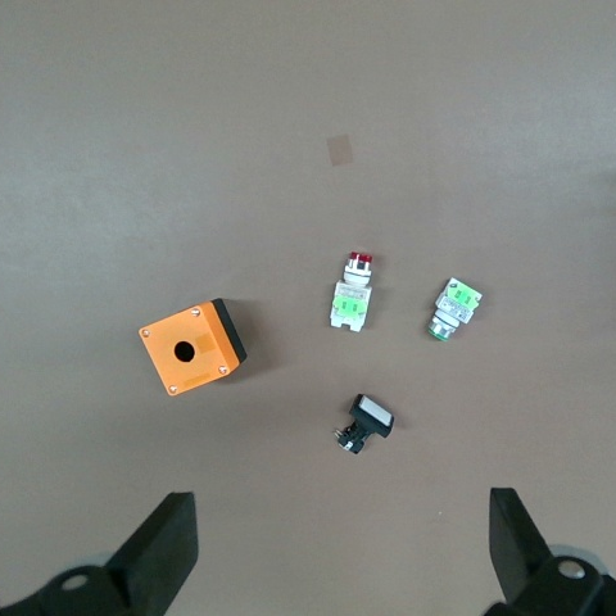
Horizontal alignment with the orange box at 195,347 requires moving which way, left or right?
left
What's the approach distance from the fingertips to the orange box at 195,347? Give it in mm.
338
